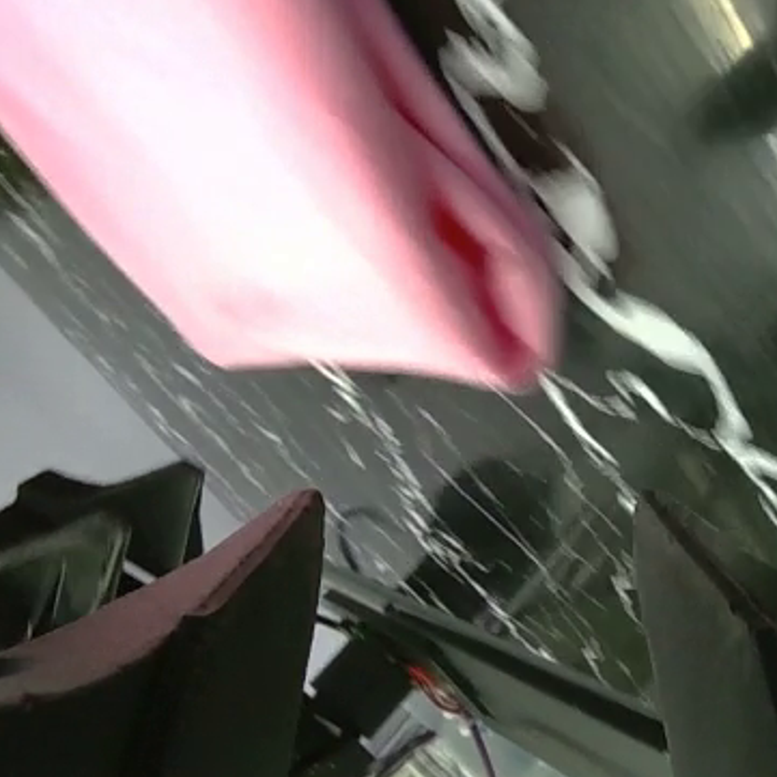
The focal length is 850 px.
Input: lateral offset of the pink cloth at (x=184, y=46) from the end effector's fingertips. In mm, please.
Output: 58 to the left
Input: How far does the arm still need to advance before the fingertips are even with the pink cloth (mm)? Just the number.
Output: 79
